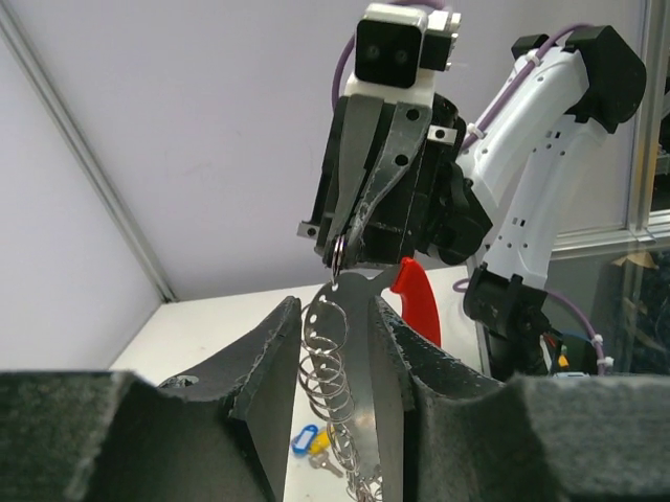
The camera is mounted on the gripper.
Would a depth camera at this viewpoint give the yellow-tagged key at column 319, row 443 a greater depth reading than the curved red plastic strip at column 412, row 284?
A. yes B. no
A.
Cutting a taut straight cable from the camera to each object, which object, the curved red plastic strip at column 412, row 284 or the yellow-tagged key at column 319, row 443, gets the longer cable?
A. the yellow-tagged key B. the curved red plastic strip
A.
If the photo is rotated 90 degrees clockwise, which ends up farther right: the curved red plastic strip at column 412, row 284 or the yellow-tagged key at column 319, row 443?
A. the curved red plastic strip B. the yellow-tagged key
A.
